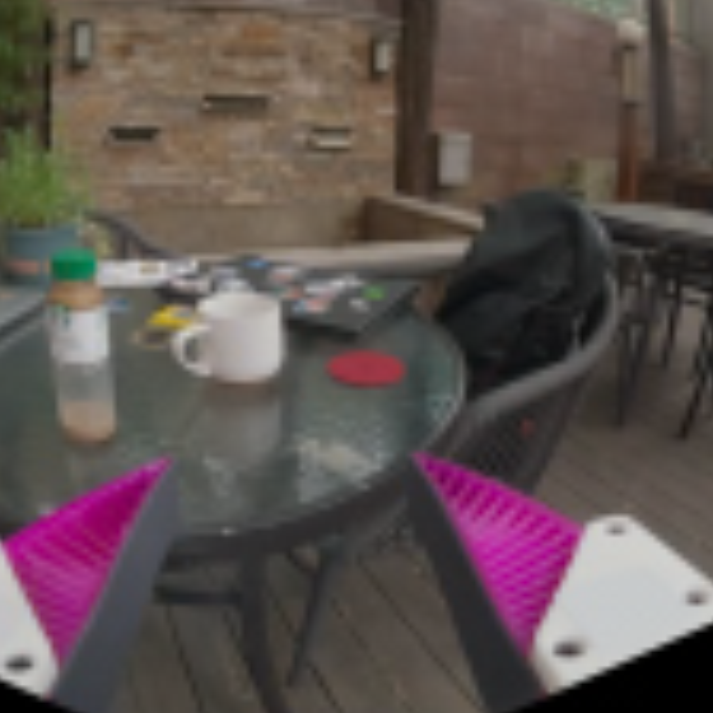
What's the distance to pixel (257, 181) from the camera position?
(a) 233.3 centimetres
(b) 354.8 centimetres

b

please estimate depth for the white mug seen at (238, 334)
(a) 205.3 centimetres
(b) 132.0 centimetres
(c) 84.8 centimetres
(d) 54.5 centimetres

d

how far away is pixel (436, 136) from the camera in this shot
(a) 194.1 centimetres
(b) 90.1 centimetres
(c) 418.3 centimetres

c

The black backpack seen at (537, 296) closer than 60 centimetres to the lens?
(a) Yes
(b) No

b

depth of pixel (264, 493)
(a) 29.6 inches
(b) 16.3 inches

b

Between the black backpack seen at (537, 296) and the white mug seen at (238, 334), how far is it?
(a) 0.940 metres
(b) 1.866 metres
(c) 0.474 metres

c

